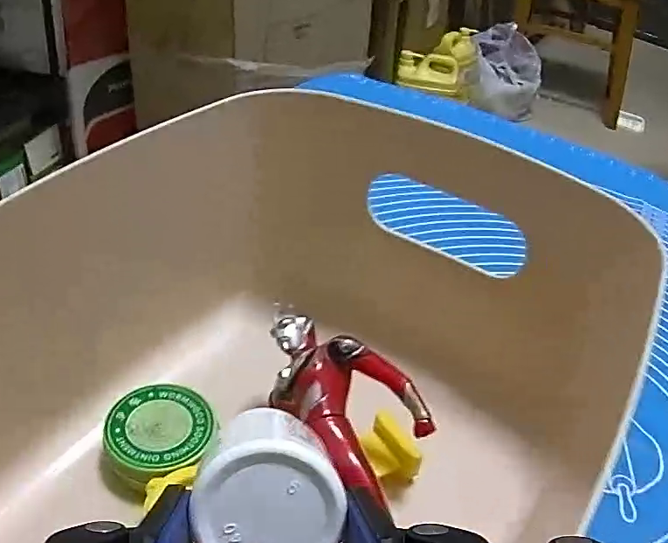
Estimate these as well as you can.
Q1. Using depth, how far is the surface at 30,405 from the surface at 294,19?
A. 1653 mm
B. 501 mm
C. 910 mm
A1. C

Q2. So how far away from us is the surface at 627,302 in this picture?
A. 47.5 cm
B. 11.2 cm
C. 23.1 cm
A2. C

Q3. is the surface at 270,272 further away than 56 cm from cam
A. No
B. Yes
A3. A

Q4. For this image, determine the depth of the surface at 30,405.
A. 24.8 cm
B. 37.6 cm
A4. A

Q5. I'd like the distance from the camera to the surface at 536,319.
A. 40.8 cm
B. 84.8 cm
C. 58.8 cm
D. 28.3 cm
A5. D

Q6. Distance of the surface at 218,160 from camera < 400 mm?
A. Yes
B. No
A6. A

